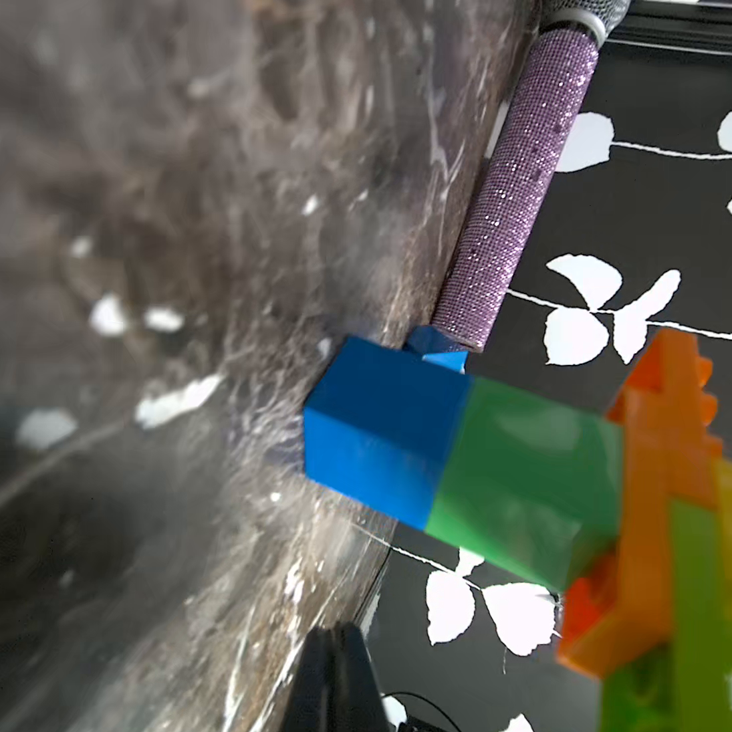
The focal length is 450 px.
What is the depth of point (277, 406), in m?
0.10
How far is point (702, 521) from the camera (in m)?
0.10
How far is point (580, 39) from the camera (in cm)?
26.7
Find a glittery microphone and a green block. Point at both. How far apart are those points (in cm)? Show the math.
Glittery microphone: pixel (504, 204), depth ≈ 27.5 cm
Green block: pixel (531, 486), depth ≈ 10.4 cm
Gap across the image ≈ 14.1 cm
Depth gap = 27.5 - 10.4 = 17.1 cm
Total distance = sqrt(gap across the image^2 + depth gap^2) = sqrt(14.1^2 + 17.1^2) = 22.2 cm
